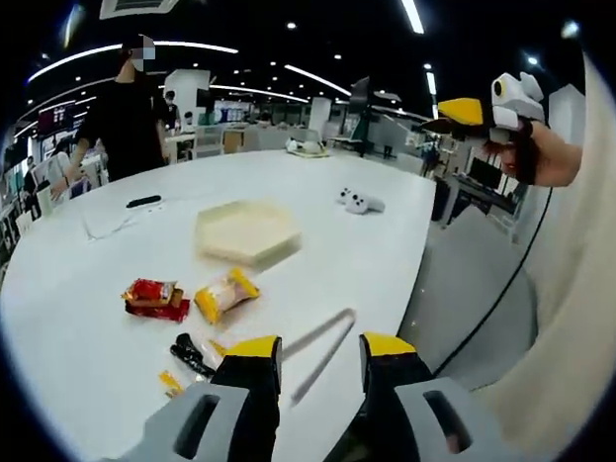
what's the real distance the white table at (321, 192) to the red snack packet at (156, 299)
0.597 m
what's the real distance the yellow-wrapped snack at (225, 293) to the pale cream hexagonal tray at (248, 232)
0.199 m
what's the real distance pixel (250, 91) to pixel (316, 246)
6.411 m
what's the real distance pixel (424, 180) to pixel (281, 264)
1.464 m
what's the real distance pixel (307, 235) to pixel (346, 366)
0.284 m
